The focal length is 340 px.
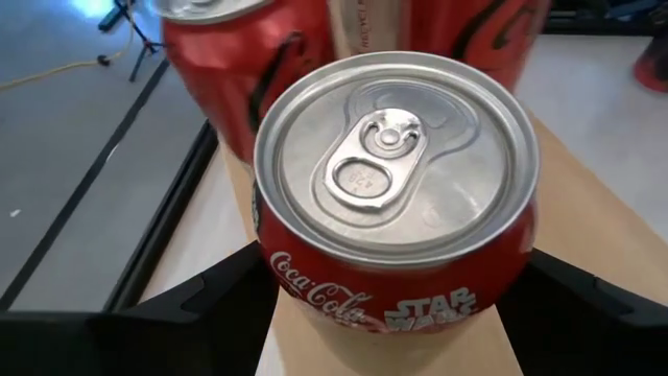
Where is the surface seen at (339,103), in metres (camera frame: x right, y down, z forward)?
(0.001, -0.018, 0.070)

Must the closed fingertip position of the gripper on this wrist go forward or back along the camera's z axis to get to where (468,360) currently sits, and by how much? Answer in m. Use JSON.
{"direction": "forward", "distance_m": 0.043}

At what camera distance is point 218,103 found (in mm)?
129

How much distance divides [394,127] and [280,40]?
6.5 cm

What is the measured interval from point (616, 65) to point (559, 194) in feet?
1.14

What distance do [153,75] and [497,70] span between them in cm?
218.0

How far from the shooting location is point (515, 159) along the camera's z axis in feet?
0.20

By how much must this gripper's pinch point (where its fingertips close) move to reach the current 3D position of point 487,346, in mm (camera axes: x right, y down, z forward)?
(59, 52, 44)

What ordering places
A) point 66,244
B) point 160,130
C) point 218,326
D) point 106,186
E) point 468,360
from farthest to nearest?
point 160,130
point 106,186
point 66,244
point 468,360
point 218,326

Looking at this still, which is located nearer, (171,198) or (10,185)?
(171,198)

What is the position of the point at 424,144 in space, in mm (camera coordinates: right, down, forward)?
(16, -9, 64)

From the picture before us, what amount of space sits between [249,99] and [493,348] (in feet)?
0.49

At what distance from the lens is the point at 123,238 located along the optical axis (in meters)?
1.39

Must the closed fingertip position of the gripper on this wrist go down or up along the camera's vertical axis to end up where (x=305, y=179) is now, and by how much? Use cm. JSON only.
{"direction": "up", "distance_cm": 2.1}

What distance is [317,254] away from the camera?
0.06 m

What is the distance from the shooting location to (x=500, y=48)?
0.449ft

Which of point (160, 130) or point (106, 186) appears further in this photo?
point (160, 130)

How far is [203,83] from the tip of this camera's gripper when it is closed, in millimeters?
84

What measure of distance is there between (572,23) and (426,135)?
514 mm

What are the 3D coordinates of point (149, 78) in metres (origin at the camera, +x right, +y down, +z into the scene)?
(-1.068, -0.640, 1.911)

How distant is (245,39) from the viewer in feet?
0.35

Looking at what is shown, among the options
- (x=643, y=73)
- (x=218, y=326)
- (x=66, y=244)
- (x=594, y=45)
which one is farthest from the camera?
(x=66, y=244)

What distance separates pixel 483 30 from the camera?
0.423 ft

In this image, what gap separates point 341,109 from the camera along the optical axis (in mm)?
70

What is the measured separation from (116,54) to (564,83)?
245.3 cm

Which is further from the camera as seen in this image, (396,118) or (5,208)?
(5,208)

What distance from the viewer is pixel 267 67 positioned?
0.11 meters
